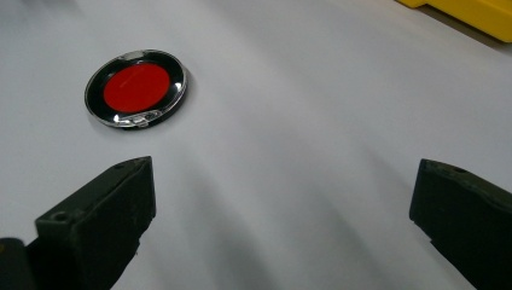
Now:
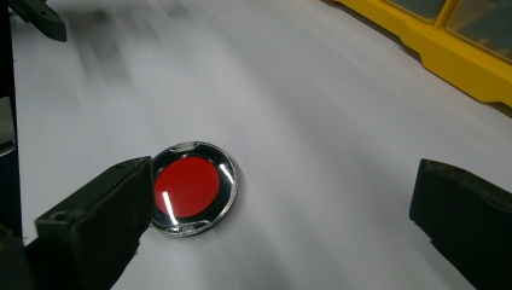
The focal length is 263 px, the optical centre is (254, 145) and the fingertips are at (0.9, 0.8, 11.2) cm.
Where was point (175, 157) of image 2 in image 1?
[125, 65]
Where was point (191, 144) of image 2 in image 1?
[140, 52]
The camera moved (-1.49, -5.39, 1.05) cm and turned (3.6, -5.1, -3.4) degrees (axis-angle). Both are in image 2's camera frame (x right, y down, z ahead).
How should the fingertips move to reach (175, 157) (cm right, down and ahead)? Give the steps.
Same point in image 1: (125, 65)
Lens distortion: small
With the camera's turn undone = (125, 65) rotated by (-3.6, 5.1, 3.4) degrees = (159, 79)
Shift in y = 79 − 157 = -78 px
Pixels from centre = 79 − 145 = -66 px
Depth = (focal length × move down − pixels from centre × move ahead) ÷ shift = (263 × (-5.39) − (-66) × 1.05) ÷ (-78) = (-1417.57 − (-69.3)) ÷ (-78) = -1348.27 ÷ (-78) = 17.3 cm
Right of the camera = (x − centre x) × depth ÷ focal length = (175 − 254) × 17.3 ÷ 263 = -5.2 cm
Down from the camera = (y − centre y) × depth ÷ focal length = (157 − 145) × 17.3 ÷ 263 = 0.8 cm
From the fingertips = (right, down, depth) − fingertips = (-5.2, 0.8, 17.3) − (0.9, 0.8, 11.2) = (-6.1, 0.0, 6.1) cm
Would the fingertips close on that exact spot? no
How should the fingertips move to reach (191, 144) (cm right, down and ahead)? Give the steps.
Same point in image 1: (140, 52)
Lens distortion: small
With the camera's turn undone = (140, 52) rotated by (-3.6, 5.1, 3.4) degrees = (174, 67)
Shift in y = 67 − 144 = -77 px
Pixels from centre = 67 − 145 = -78 px
Depth = (focal length × move down − pixels from centre × move ahead) ÷ shift = (263 × (-5.39) − (-78) × 1.05) ÷ (-77) = (-1417.57 − (-81.9)) ÷ (-77) = -1335.67 ÷ (-77) = 17.3 cm
Right of the camera = (x − centre x) × depth ÷ focal length = (191 − 254) × 17.3 ÷ 263 = -4.1 cm
Down from the camera = (y − centre y) × depth ÷ focal length = (144 − 145) × 17.3 ÷ 263 = -0.1 cm
From the fingertips = (right, down, depth) − fingertips = (-4.1, -0.1, 17.3) − (0.9, 0.8, 11.2) = (-5.0, -0.9, 6.1) cm
Would the fingertips close on that exact spot? no
